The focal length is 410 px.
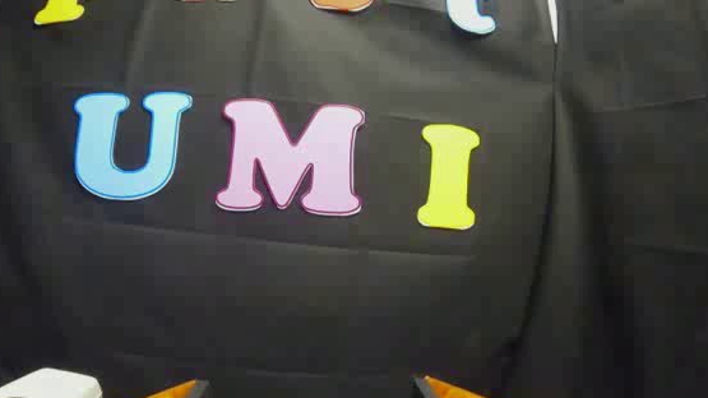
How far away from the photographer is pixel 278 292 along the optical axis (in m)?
0.986

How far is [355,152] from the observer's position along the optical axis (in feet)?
3.389

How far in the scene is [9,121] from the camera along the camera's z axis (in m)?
0.870

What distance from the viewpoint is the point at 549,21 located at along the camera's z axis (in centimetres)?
116.2

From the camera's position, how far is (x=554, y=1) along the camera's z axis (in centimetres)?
114.3

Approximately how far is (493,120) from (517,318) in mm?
648

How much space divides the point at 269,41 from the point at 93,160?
0.599m

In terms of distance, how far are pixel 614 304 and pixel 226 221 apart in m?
1.012

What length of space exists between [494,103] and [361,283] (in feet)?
2.225

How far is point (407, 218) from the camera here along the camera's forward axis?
1.039m

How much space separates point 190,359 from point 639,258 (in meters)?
1.177

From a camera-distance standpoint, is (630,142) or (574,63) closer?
(630,142)

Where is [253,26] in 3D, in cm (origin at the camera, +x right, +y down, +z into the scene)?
(-26.8, -54.8, 101.5)

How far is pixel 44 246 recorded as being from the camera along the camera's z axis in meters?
0.882

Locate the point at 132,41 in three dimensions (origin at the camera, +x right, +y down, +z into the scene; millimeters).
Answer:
(-616, -516, 955)

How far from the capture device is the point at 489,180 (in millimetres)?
1078

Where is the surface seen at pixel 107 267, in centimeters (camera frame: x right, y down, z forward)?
(-63.5, 20.5, 91.7)

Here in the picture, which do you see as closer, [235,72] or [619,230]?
[619,230]

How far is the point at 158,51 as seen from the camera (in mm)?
968

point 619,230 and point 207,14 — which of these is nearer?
point 619,230

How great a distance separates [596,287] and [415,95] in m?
0.765
